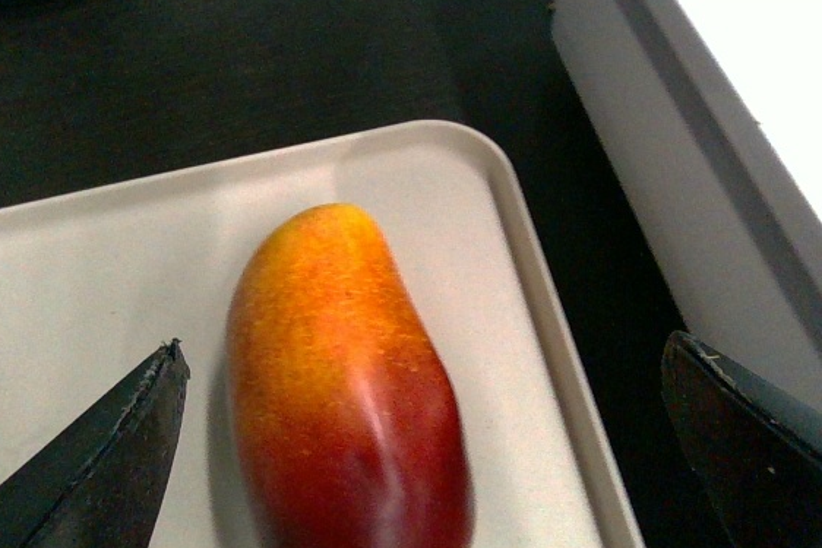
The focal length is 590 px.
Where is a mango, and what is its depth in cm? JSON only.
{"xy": [345, 421], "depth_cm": 13.7}
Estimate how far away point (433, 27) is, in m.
0.287
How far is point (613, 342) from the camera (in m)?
0.197
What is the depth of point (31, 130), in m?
0.283
